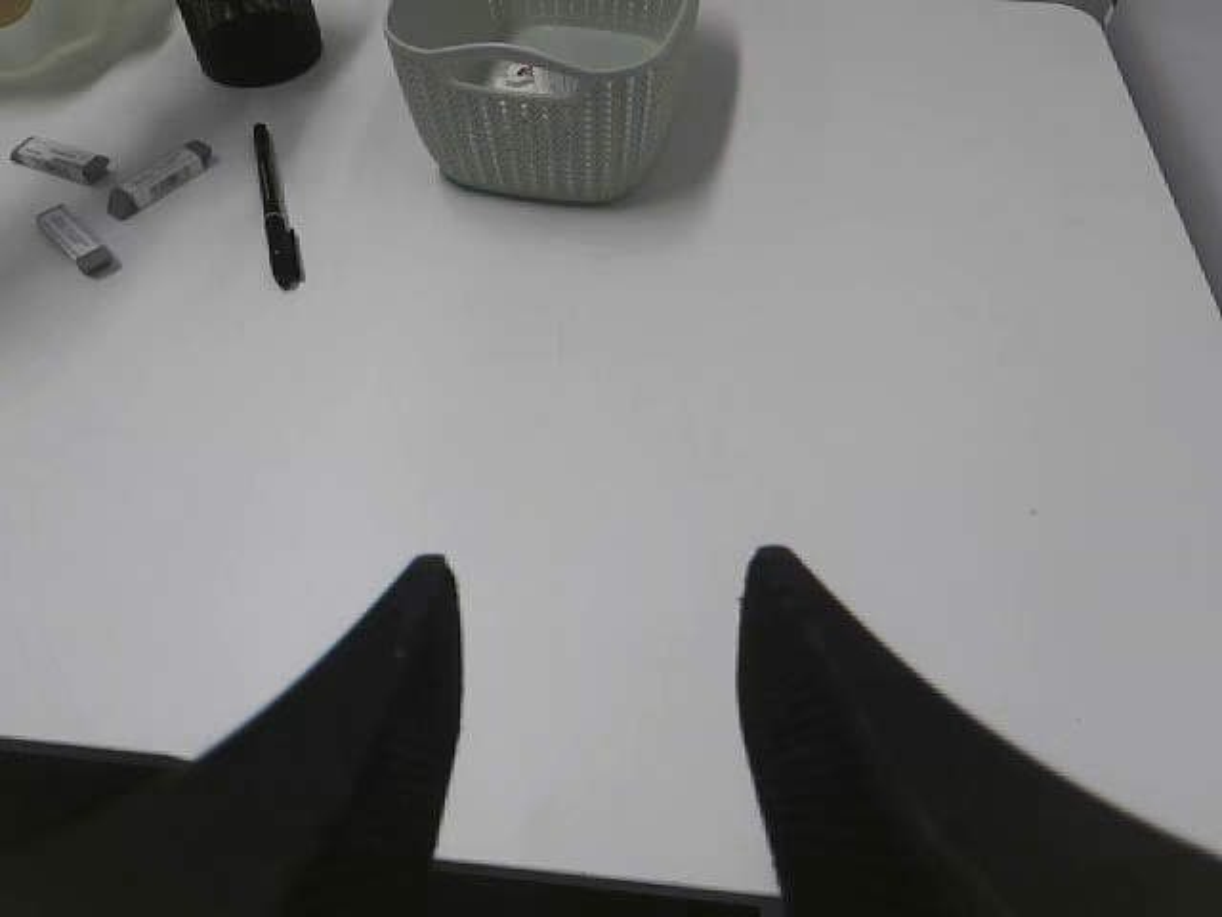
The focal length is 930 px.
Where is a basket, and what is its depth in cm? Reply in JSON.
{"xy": [541, 100], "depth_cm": 45.2}
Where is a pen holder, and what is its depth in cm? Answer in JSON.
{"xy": [252, 42], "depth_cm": 56.7}
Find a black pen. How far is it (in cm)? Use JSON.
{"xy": [281, 239], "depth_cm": 48.8}
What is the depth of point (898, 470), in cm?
40.4
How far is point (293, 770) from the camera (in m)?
0.072
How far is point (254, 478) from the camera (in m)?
0.403
